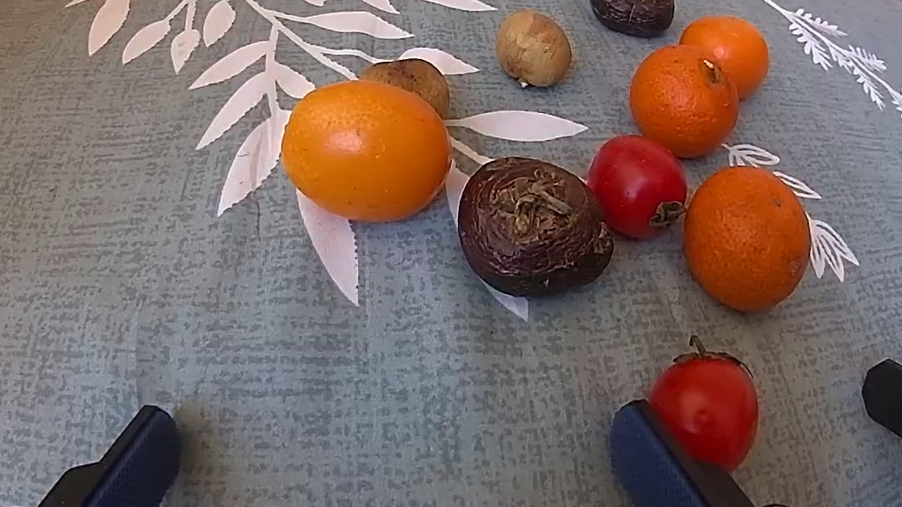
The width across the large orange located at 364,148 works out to 4.2cm.
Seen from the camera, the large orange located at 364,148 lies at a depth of 12.5cm.
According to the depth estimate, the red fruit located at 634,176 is 13.1cm from the camera.
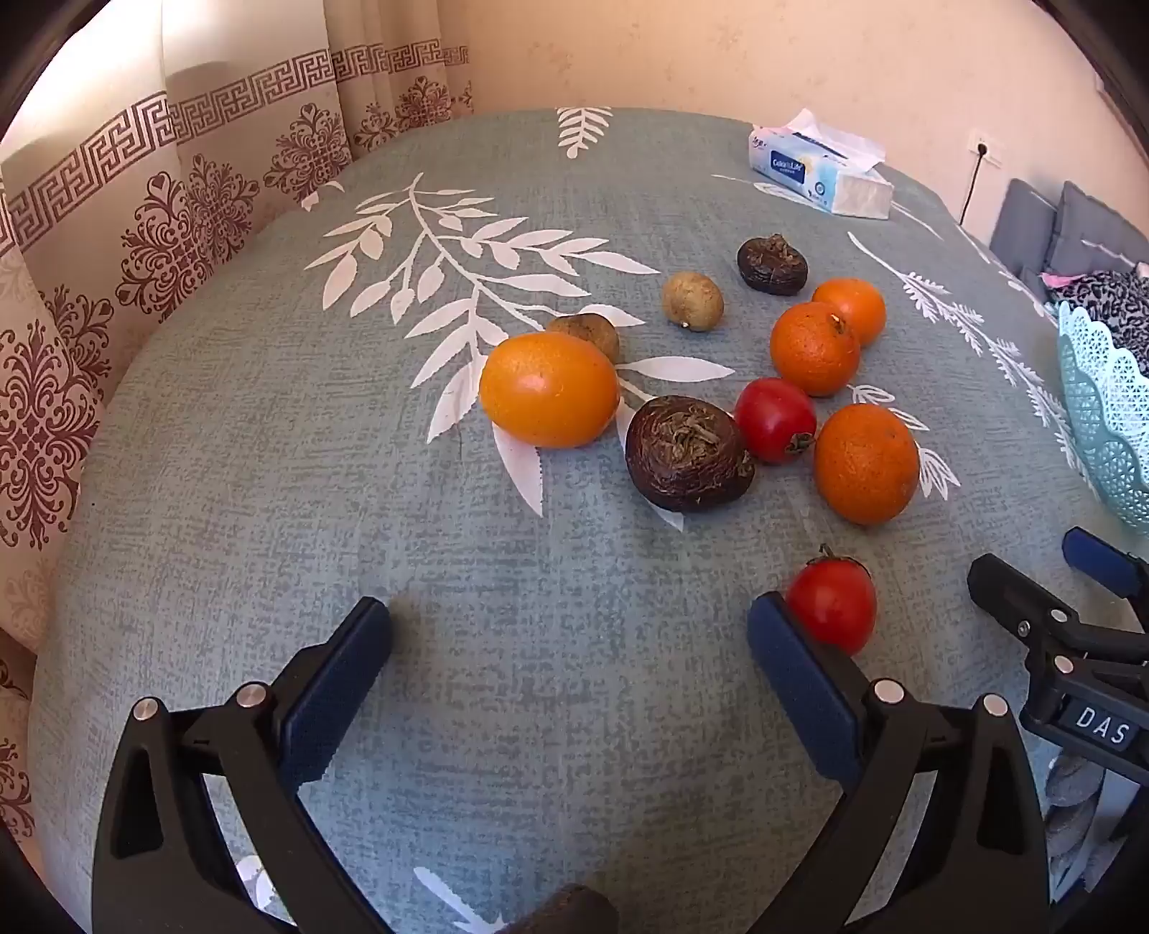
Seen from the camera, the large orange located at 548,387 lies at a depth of 12.5cm.
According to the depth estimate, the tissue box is 28.6cm from the camera.
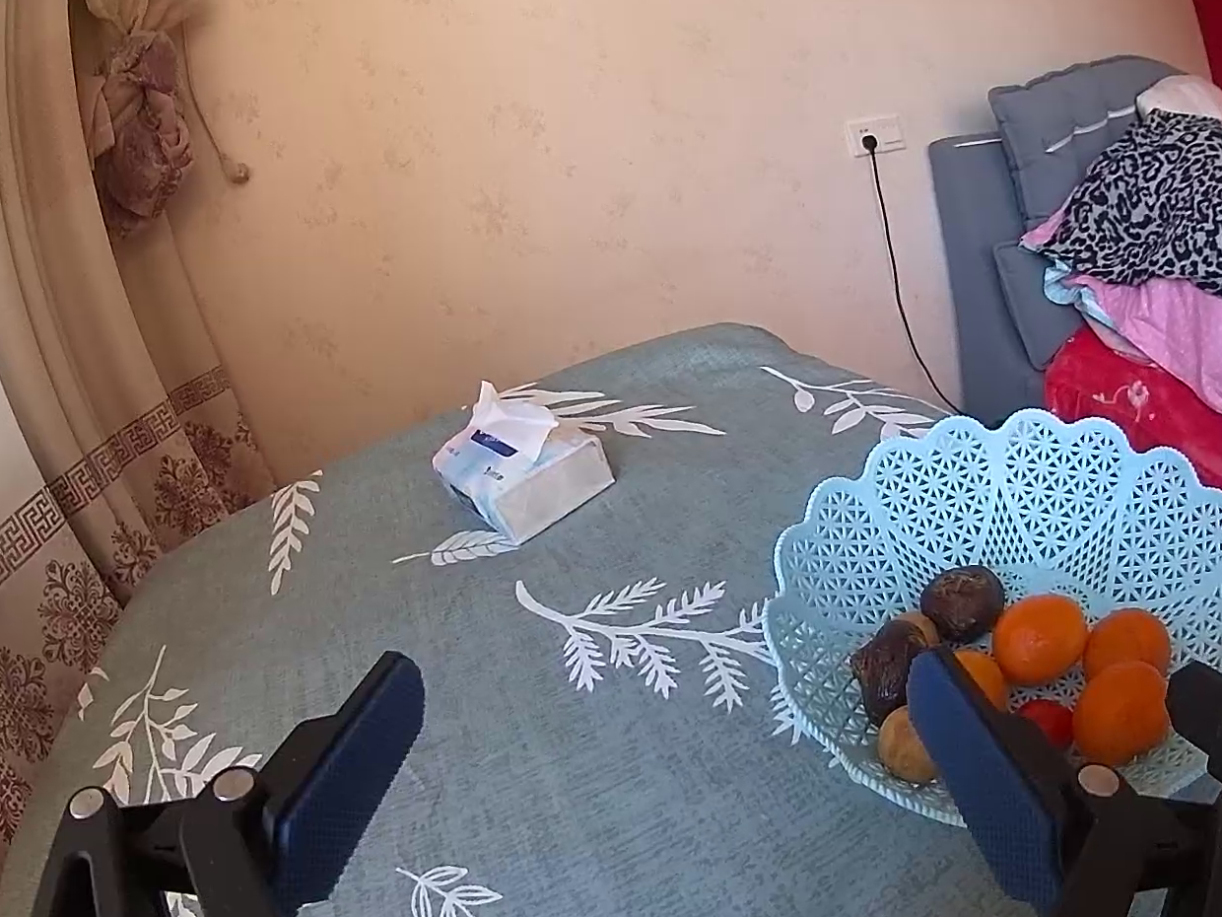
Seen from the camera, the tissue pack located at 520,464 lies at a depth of 40.5cm.
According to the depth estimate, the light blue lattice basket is 26.1cm from the camera.
